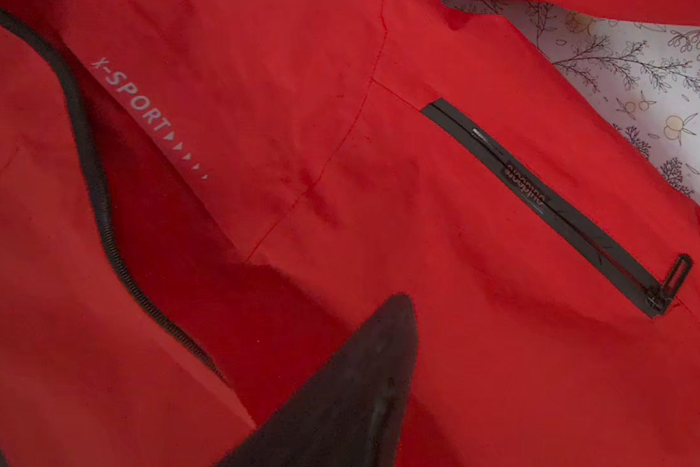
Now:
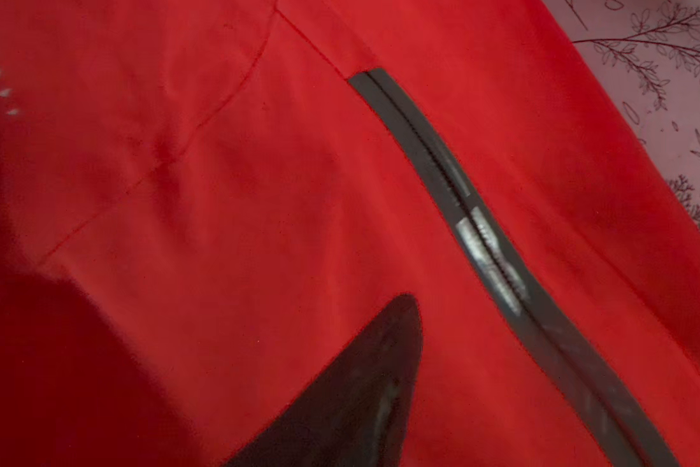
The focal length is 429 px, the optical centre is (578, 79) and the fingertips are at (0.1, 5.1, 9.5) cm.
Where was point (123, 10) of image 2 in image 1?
[259, 104]
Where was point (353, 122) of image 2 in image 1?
[426, 135]
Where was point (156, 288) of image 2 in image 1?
[322, 257]
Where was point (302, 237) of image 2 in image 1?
[404, 208]
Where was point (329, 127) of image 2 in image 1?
[410, 142]
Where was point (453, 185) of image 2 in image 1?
[496, 155]
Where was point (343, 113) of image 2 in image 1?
[419, 131]
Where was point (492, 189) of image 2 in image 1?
[520, 150]
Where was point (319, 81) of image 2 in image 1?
[401, 116]
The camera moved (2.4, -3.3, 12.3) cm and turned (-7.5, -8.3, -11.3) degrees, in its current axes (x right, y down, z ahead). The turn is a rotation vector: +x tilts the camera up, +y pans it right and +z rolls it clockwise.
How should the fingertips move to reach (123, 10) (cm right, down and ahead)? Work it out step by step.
Match in image 1: (259, 104)
Lens distortion: small
Without the rotation = (259, 104) rotated by (7.5, 8.3, 11.3) degrees = (350, -4)
Parallax in x = 350 - 123 = 227 px
Pixels from centre = 350 - 578 = -228 px
Depth = (focal length * move right - pixels from centre * move ahead) / parallax = (429 * 2.4 - (-228) * 12.3) / 227 = (1029.6 - (-2804.4)) / 227 = 3834 / 227 = 16.9 cm
Right of the camera ≈ -18.0 cm
Down from the camera ≈ -2.5 cm
From the fingertips = (right, down, depth) - fingertips = (-18.0, -2.5, 16.9) - (0.1, 5.1, 9.5) = (-18.1, -7.6, 7.4) cm
Between the fingers? no
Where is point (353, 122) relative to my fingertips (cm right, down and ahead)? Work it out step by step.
Match in image 1: (426, 135)
Lens distortion: small
Without the rotation = (426, 135) rotated by (7.5, 8.3, 11.3) degrees = (491, 54)
Parallax in x = 491 - 353 = 138 px
Pixels from centre = 491 - 578 = -87 px
Depth = (focal length * move right - pixels from centre * move ahead) / parallax = (429 * 2.4 - (-87) * 12.3) / 138 = (1029.6 - (-1070.1)) / 138 = 2099.7 / 138 = 15.2 cm
Right of the camera = (x - centre x) * depth / focal length = (353 - 578) * 15.2 / 429 = -8.0 cm
Down from the camera = (y - centre y) * depth / focal length = (122 - 79) * 15.2 / 429 = 1.5 cm
From the fingertips = (right, down, depth) - fingertips = (-8.0, 1.5, 15.2) - (0.1, 5.1, 9.5) = (-8.1, -3.6, 5.7) cm
Between the fingers? no
